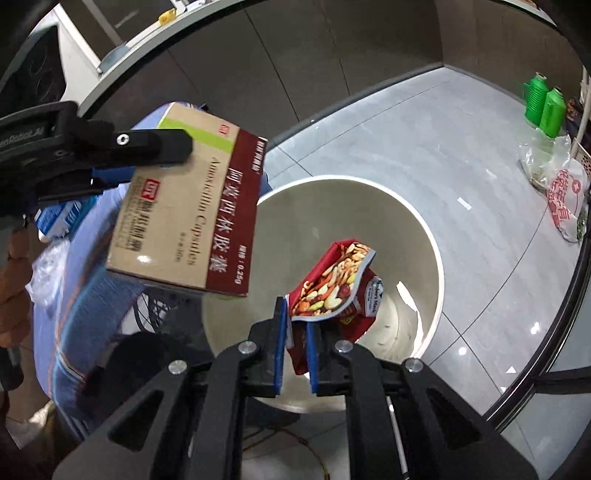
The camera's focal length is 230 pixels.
How much more depth does the crumpled red nut packet located at (332, 288) have than point (207, 367)? Reply in plain English.
Answer:
Roughly 1.5 in.
Give me the range from the camera to the white bin located at (425, 236). Reply in plain English.
Answer:
I'd say 5.9 in.
When you look at this photo, can you tell me which of the two, point (268, 186) or point (160, 346), is positioned farther away from the camera that took it? Reply in plain English.
Answer:
It's point (268, 186).
So is point (244, 161) further from the camera than 4 in, would you say?
Answer:
Yes.
